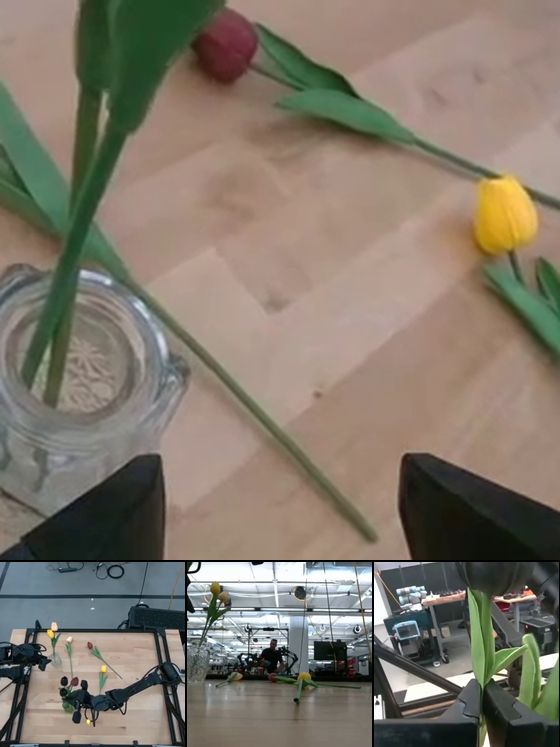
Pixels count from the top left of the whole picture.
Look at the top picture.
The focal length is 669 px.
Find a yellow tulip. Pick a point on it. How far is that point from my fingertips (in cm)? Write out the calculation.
Where the fingertips would meet: pixel (279, 493), depth ~ 11.0 cm
Yellow tulip: pixel (501, 213), depth ~ 38.5 cm
Ahead = object depth - fingertip depth = 38.5 - 11.0 = 27.5 cm
Right of the fingertips ~ 15.4 cm
Down from the fingertips ~ -11.4 cm
Total distance = sqrt(ahead**2 + right**2 + down**2) = sqrt(27.5**2 + 15.4**2 + (-11.4)**2) = 33.5 cm
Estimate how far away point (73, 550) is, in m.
0.072
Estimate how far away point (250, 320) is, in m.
0.333
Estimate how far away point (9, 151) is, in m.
0.290
